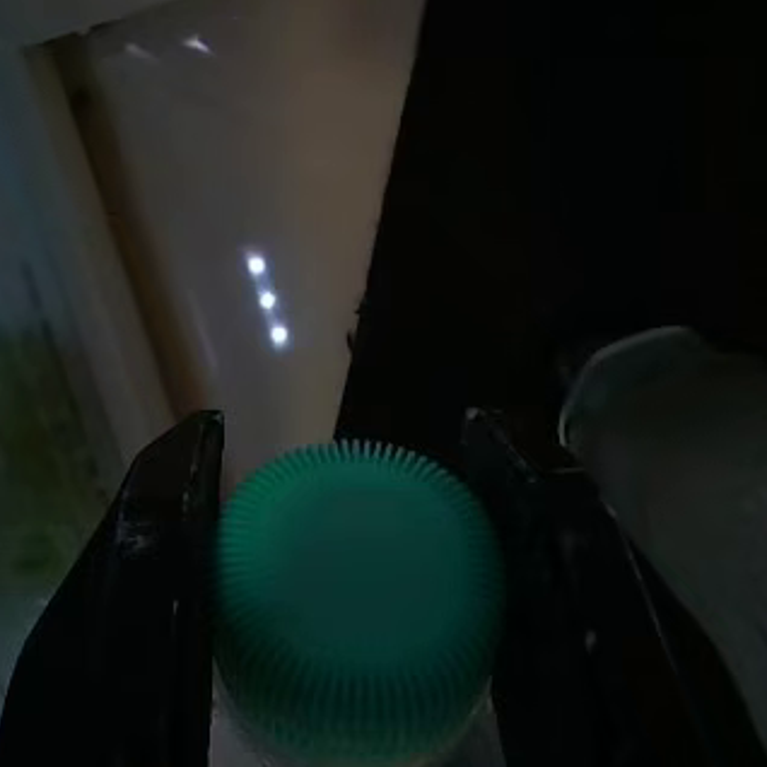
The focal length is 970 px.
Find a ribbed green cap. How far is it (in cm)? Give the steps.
Pixel: (358, 555)
Edge pixels: (218, 610), (500, 610)
Span in pixels = 500 − 218 = 282 px
Physical span ≈ 2.6 cm
Depth = focal length × physical span ÷ span in pixels = 970 × 2.6 ÷ 282 = 8.9 cm
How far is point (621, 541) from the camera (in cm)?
8.0
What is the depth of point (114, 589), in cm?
7.8
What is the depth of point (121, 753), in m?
0.066
